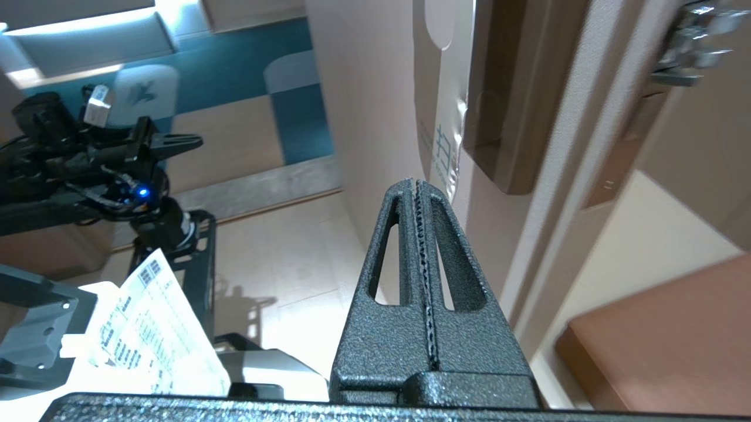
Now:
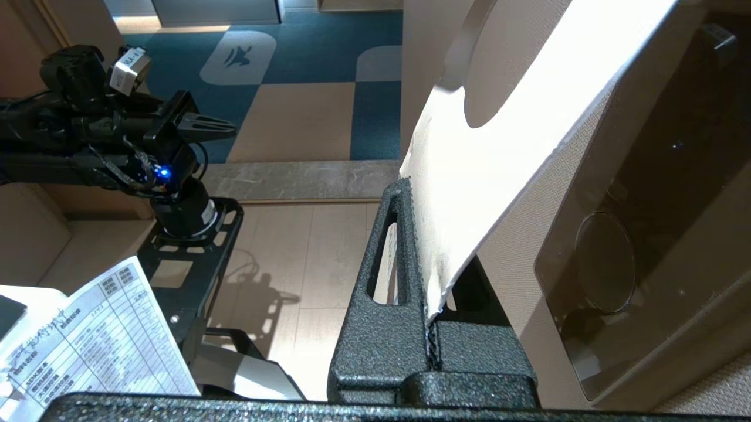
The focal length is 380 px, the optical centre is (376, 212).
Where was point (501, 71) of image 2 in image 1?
[409, 42]
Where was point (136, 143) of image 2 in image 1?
[115, 169]
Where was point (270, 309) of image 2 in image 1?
[251, 315]
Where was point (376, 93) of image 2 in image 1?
[292, 100]
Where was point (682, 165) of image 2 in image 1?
[501, 53]
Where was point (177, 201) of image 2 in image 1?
[158, 216]
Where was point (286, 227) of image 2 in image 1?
[242, 240]
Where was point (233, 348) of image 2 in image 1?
[232, 349]
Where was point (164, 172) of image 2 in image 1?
[143, 192]
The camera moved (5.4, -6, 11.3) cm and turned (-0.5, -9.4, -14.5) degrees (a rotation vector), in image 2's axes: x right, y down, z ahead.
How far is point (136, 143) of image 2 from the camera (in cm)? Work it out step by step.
In image 1: (115, 169)
Lens distortion: small
With the camera's turn undone = (115, 169) rotated by (0.5, 9.4, 14.5) degrees = (214, 118)
Parallax in x = 214 - 136 = 78 px
Pixels from centre = 214 - 376 = -162 px
Depth = (focal length * move right - pixels from centre * move ahead) / parallax = (380 * 5.4 - (-162) * 11.3) / 78 = (2052 - (-1830.6)) / 78 = 3882.6 / 78 = 49.8 cm
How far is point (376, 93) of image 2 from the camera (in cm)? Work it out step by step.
In image 1: (292, 100)
Lens distortion: small
With the camera's turn undone = (292, 100) rotated by (0.5, 9.4, 14.5) degrees = (385, 89)
Parallax in x = 385 - 376 = 9 px, too small to triangulate
Depth ~ 199.9 cm
